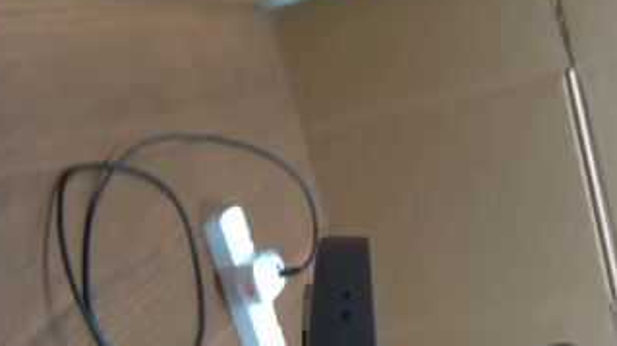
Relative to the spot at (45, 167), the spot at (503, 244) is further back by 504 millimetres.
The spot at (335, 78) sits 1043 millimetres from the camera.
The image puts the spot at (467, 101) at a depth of 984 millimetres.
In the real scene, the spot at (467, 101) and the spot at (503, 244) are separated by 241 millimetres, point to point.
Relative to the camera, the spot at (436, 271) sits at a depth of 1055 millimetres.
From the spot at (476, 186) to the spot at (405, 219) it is 133 millimetres.
